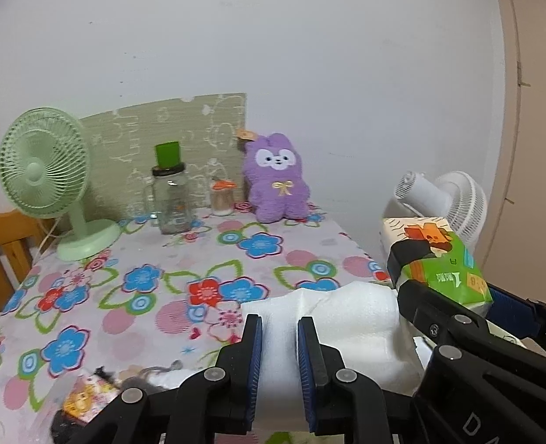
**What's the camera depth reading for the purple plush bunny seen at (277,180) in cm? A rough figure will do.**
about 58 centimeters

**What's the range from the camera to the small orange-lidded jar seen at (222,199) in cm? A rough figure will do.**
about 62 centimeters

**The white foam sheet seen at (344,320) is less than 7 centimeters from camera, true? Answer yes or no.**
no

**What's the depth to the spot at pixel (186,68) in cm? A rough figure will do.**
about 55 centimeters

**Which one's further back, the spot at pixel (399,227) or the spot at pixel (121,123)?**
the spot at pixel (121,123)

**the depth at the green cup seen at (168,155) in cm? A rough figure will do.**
about 50 centimeters

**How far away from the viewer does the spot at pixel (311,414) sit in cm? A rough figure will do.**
about 6 centimeters

